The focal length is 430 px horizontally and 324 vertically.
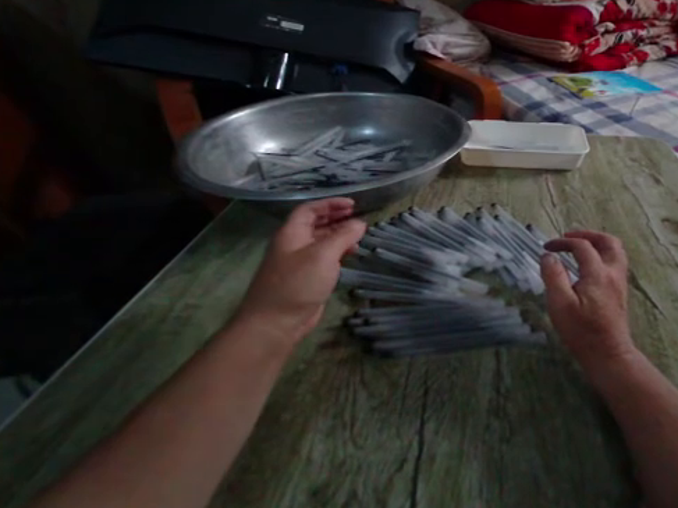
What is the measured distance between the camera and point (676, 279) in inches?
16.52

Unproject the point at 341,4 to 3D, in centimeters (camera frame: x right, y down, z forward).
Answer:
(-4.1, -92.0, 112.1)

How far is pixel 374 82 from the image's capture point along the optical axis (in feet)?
3.355

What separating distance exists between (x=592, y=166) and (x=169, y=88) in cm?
89.4

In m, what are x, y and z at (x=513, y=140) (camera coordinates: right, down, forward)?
(0.278, -0.242, 0.674)

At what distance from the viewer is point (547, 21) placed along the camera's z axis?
2.962ft

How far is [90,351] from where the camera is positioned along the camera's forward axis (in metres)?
0.520

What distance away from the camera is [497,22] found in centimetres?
105.2

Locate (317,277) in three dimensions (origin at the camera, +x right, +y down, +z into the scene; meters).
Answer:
(-0.012, 0.020, 0.357)

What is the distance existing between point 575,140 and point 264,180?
489mm

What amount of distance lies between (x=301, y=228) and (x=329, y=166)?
262 millimetres

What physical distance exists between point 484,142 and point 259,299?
0.524 metres

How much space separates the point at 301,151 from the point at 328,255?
424mm

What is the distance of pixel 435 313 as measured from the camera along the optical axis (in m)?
0.441

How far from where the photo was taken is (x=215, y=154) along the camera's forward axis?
0.672m

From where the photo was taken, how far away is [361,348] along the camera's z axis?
1.468 ft

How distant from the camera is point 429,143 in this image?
664 millimetres
